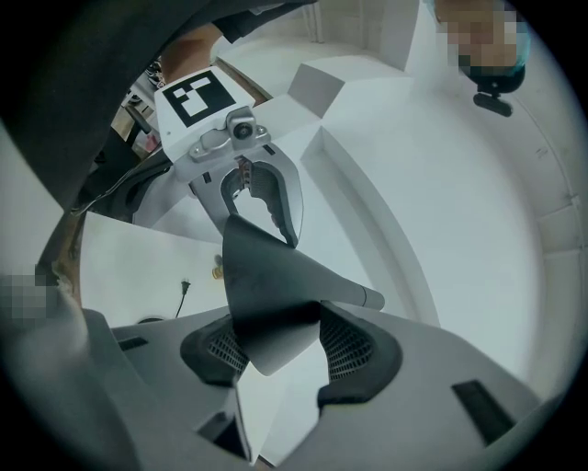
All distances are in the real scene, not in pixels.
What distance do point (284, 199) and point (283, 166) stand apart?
36 mm

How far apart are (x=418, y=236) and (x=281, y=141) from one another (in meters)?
0.69

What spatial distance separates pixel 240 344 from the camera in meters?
0.07

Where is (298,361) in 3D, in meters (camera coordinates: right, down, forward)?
(0.022, 0.588, 0.503)

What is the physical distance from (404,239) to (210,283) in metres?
0.75

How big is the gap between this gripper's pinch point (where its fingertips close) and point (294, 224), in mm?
69

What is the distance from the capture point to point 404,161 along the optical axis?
0.45 metres

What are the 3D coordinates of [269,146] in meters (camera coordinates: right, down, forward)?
(-0.026, -0.094, 0.137)

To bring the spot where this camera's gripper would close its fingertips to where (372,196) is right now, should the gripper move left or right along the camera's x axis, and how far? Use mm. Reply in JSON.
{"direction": "right", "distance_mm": 329}

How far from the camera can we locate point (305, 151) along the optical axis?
69.9cm

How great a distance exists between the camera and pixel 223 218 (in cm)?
11.9

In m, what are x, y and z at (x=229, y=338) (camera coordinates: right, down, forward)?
(-0.038, 0.063, 0.067)

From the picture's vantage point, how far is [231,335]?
2.74 inches

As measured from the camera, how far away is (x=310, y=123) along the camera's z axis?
0.55m

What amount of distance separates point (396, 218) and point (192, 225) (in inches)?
36.32

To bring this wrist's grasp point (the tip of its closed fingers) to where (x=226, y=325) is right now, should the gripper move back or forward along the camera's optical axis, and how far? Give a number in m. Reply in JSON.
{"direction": "back", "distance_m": 0.041}

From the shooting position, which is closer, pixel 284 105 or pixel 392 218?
pixel 392 218

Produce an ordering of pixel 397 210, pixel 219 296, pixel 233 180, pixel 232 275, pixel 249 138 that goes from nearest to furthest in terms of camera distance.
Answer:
pixel 232 275, pixel 249 138, pixel 233 180, pixel 397 210, pixel 219 296

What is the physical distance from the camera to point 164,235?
14.60 inches

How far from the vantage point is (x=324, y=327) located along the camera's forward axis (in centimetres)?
9.4

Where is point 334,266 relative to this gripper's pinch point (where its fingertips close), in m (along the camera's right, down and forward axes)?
(0.187, 0.093, 0.474)

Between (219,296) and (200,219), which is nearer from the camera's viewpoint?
(219,296)

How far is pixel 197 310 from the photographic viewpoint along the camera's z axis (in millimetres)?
371

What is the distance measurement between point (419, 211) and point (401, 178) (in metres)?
0.14

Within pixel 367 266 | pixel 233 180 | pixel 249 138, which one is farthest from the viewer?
pixel 367 266

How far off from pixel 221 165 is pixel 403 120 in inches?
35.60
